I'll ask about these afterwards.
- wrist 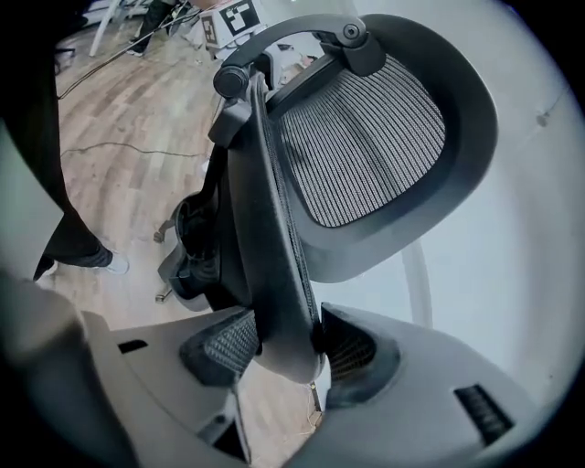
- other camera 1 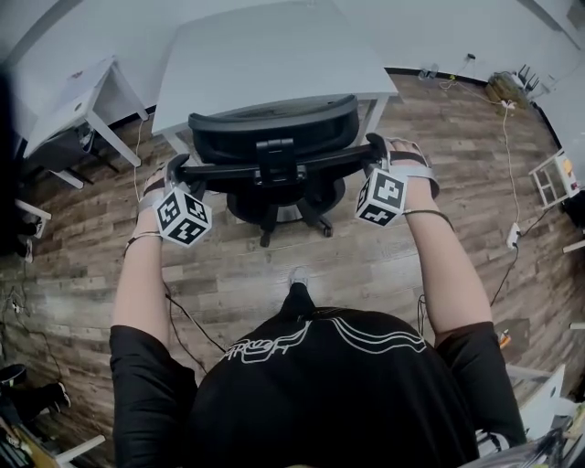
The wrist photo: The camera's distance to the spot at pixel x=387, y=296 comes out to 99 centimeters.
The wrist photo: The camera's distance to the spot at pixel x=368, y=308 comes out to 102 centimeters.
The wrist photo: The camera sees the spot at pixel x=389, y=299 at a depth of 98 centimeters.
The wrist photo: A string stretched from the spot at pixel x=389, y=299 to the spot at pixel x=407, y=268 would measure 30 centimeters.
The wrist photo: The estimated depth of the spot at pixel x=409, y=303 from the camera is 91 centimeters.
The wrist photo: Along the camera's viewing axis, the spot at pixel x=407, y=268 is 94 centimeters out.
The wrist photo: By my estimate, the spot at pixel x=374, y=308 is 101 centimeters from the camera.
